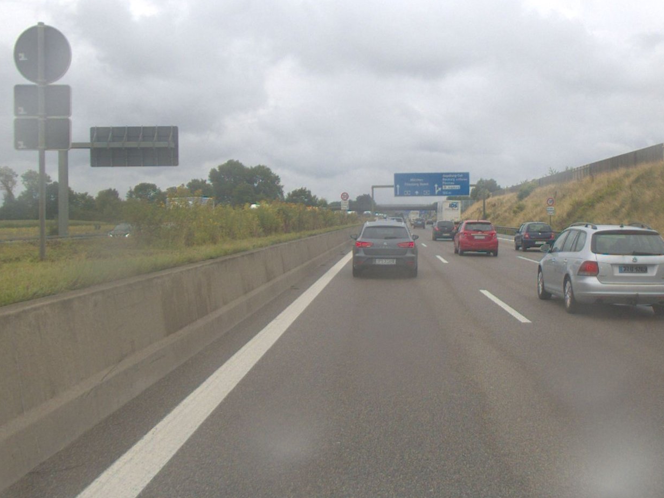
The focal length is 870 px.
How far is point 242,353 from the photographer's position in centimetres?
1000

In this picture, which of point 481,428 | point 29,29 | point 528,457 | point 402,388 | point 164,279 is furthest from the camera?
point 29,29

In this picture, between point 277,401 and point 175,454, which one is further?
point 277,401

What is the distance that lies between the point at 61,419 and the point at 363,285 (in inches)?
556

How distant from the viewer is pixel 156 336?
8.47 meters

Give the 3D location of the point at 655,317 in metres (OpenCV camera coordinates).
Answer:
(5.16, 1.05, 13.59)

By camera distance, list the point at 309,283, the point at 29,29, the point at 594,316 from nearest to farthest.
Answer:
1. the point at 29,29
2. the point at 594,316
3. the point at 309,283

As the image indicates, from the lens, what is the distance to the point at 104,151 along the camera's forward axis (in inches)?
2702

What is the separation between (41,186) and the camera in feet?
38.9

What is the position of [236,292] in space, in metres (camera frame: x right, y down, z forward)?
(-1.40, 0.61, 13.03)

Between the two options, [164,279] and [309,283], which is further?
[309,283]

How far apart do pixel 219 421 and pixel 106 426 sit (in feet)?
2.64

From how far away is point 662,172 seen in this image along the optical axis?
7016 cm

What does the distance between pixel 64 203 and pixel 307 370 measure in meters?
62.7

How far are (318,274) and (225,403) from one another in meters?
16.1

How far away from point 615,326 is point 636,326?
0.30 metres

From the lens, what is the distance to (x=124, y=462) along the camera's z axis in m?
5.57

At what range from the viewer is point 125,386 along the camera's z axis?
7.24 m

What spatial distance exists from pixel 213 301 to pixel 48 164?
9.69ft

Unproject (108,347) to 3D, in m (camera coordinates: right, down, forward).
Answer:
(-1.76, 0.74, 7.10)

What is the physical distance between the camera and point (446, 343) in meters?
10.7

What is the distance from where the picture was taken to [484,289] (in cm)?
1889

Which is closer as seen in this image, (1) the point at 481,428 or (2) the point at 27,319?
(2) the point at 27,319
